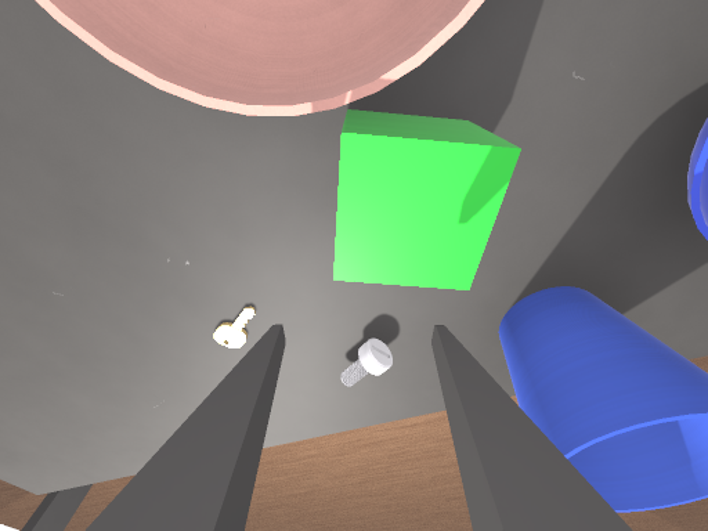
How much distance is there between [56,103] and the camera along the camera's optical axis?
135 millimetres

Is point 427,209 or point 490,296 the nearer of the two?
point 427,209

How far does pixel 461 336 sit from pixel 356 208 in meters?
0.149

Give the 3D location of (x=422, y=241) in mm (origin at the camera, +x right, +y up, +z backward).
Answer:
(25, 9, -109)

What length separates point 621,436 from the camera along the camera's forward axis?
17.2 centimetres

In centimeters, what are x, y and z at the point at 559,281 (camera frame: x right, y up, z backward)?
(12.4, -1.0, -18.4)

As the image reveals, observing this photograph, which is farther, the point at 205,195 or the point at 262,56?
the point at 205,195

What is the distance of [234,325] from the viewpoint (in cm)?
20.6

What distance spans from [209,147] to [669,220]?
9.40 inches

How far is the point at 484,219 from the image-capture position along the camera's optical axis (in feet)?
0.340

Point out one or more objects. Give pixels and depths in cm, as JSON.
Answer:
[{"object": "cup", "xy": [609, 393], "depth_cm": 12.3}, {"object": "key", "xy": [234, 329], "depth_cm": 20.7}, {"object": "block", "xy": [416, 198], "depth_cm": 10.0}, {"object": "bolt", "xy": [371, 360], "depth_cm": 19.6}]

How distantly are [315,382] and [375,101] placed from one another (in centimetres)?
20.2

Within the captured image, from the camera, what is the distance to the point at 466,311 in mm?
199

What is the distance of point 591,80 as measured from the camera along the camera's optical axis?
0.416 feet

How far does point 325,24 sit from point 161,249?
144 millimetres

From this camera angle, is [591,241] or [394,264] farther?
[591,241]

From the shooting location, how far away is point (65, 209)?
0.163 metres

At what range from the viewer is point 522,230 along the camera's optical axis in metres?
0.165
